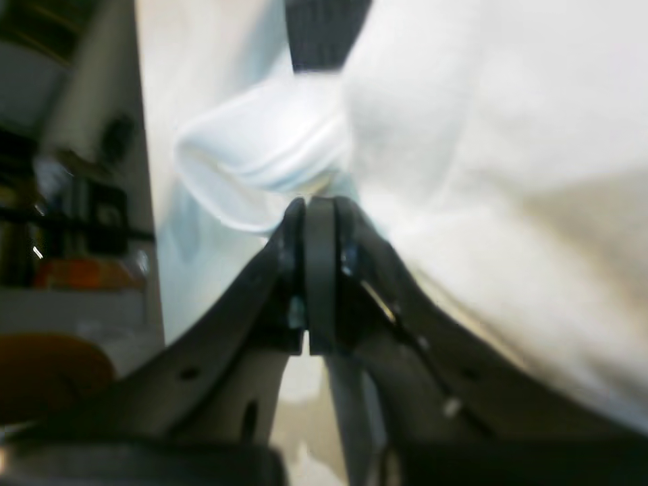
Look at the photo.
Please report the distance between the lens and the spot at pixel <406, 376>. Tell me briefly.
About 6.6 cm from the camera.
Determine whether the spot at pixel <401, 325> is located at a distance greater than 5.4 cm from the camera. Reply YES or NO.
YES
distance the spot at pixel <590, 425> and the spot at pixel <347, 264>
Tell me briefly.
Somewhere around 5.8 cm.
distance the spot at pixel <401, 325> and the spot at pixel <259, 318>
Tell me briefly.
roughly 2.7 cm
